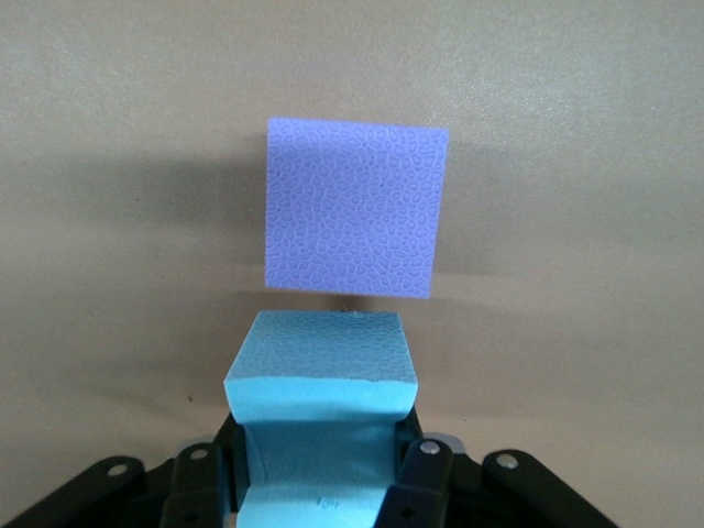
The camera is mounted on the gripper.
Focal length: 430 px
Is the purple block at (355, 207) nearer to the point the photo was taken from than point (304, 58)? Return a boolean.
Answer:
true
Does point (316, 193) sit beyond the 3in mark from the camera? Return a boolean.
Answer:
true
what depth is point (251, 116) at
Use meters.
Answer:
0.193
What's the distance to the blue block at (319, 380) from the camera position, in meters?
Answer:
0.129
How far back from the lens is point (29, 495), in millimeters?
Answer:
255
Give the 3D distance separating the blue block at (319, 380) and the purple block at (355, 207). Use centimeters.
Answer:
5.5
